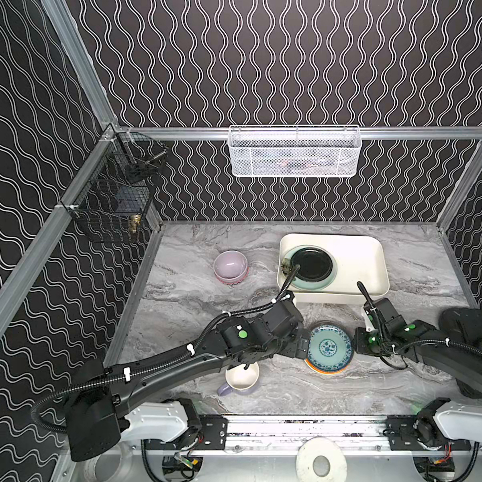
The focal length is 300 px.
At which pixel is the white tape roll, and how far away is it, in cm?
(327, 448), 73.6 cm
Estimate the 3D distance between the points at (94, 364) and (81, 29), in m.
0.823
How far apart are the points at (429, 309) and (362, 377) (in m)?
0.340
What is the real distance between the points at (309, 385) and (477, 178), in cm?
90.3
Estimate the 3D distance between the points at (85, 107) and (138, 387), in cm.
80.5
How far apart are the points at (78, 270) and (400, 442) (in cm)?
93.8
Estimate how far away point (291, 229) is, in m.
1.205
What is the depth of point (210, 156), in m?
1.047
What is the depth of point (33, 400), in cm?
65.4
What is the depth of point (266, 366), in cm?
86.8
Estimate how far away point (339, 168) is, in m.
0.915
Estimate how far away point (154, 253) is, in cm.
114.1
